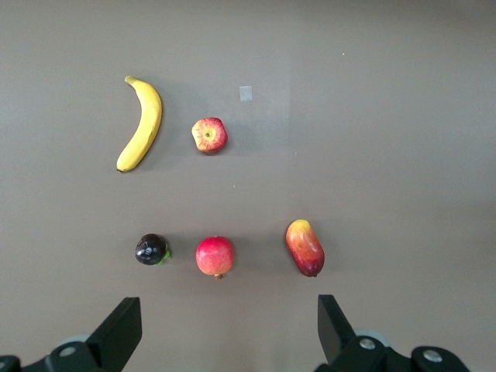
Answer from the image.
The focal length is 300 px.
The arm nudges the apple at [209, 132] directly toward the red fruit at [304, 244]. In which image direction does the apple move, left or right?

Right

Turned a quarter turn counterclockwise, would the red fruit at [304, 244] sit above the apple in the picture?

Yes

